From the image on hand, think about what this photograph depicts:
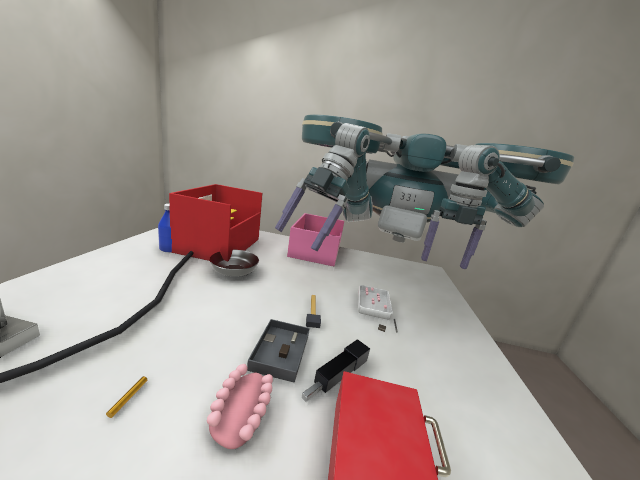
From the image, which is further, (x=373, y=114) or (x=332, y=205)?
(x=332, y=205)

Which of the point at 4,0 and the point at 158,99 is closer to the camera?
the point at 4,0

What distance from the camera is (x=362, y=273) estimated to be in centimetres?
105.2

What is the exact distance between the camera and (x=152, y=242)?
1017mm

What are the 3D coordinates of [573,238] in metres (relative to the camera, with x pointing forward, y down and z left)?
(1.732, -0.010, -1.667)

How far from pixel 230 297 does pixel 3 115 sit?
1286mm

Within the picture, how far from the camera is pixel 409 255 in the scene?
6.350 ft

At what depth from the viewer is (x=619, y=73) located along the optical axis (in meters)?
1.45

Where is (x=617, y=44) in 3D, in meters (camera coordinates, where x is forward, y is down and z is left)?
(1.410, -1.047, -1.593)

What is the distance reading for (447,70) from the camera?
155.9cm

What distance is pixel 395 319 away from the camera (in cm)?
78.4

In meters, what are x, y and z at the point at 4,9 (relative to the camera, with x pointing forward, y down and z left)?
(1.026, -0.898, 1.229)

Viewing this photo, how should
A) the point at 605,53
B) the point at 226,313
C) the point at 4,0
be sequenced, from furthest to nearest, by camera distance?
the point at 605,53, the point at 4,0, the point at 226,313

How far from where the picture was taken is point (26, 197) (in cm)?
121.3

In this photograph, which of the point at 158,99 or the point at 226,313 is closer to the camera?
the point at 226,313

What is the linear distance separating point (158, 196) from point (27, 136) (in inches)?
34.19

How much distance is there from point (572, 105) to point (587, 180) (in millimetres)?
463

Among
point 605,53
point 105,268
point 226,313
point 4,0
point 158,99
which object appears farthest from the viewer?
point 158,99

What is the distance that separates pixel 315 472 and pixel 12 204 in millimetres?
1645

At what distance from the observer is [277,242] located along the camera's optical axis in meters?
1.23

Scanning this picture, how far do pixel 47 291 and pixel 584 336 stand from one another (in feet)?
9.17

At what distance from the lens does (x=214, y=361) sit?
1.768 feet

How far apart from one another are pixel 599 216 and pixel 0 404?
262.3 cm
